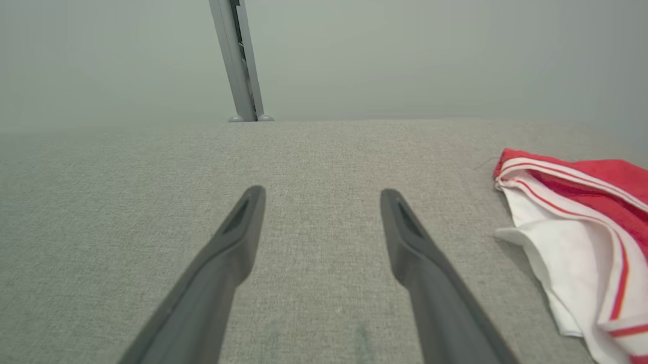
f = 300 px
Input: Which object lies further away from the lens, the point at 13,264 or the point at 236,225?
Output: the point at 13,264
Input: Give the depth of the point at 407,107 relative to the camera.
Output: about 64.4 cm
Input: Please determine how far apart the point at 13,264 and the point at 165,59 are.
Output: about 52.7 cm
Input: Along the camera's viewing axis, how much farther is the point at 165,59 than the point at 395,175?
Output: about 34.3 cm
